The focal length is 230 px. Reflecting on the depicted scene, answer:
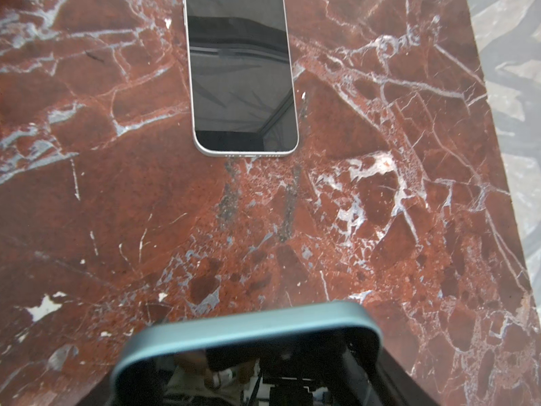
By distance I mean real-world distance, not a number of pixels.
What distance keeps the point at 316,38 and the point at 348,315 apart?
0.659 feet

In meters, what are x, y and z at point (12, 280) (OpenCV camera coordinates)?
(-0.120, 0.034, 0.100)

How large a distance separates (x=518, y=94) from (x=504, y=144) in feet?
0.187

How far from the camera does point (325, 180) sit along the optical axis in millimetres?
173

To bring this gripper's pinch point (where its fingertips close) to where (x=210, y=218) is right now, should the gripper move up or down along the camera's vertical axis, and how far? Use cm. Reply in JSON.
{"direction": "up", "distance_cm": 4.2}

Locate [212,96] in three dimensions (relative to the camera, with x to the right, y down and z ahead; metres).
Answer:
(-0.037, -0.063, 0.142)

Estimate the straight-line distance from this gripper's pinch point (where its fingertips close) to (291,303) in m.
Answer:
0.060

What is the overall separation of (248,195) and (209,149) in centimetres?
3.6

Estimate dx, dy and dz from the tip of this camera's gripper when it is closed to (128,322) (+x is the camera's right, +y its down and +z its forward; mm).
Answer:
(-68, 7, 21)

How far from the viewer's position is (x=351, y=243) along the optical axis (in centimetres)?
17.4

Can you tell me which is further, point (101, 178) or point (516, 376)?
point (516, 376)

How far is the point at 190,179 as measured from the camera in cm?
13.6

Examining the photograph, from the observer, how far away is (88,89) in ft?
0.399

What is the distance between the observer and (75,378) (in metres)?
0.104

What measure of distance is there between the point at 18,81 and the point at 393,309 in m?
0.271

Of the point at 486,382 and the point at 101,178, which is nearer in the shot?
the point at 101,178

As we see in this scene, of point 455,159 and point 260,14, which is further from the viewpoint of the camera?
point 455,159

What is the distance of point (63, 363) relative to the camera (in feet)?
0.336

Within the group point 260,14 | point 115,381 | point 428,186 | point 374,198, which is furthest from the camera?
point 428,186

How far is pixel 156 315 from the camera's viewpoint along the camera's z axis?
0.120m

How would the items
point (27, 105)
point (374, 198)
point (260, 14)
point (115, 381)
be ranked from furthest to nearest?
point (374, 198) → point (260, 14) → point (27, 105) → point (115, 381)

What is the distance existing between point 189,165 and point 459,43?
32.9 centimetres

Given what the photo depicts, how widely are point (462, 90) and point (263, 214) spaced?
0.266 meters

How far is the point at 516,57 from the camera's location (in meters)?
0.295

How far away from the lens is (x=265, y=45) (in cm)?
16.0

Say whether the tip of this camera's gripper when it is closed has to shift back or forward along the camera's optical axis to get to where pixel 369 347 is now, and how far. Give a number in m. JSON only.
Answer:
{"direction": "back", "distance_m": 0.019}

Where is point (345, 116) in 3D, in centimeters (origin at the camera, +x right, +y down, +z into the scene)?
(6.0, -6.6, 18.9)
